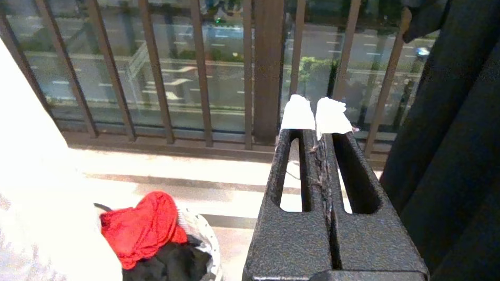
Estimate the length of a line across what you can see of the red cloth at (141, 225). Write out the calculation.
Physical size ≈ 13.0 cm
Opposite edges: (133, 208), (155, 253)
Size in pixels = √((155 − 133)² + (253 − 208)²) = 50 px
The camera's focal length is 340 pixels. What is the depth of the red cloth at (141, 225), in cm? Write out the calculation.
Distance from the camera = focal length × physical size ÷ size in pixels = 340 × 13.0 ÷ 50 = 88.4 cm
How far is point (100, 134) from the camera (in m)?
1.16
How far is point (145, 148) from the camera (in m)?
1.15
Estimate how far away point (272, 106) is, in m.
1.03
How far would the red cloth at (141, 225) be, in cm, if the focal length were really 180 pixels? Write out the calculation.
Distance from the camera = focal length × physical size ÷ size in pixels = 180 × 13.0 ÷ 50 = 46.8 cm
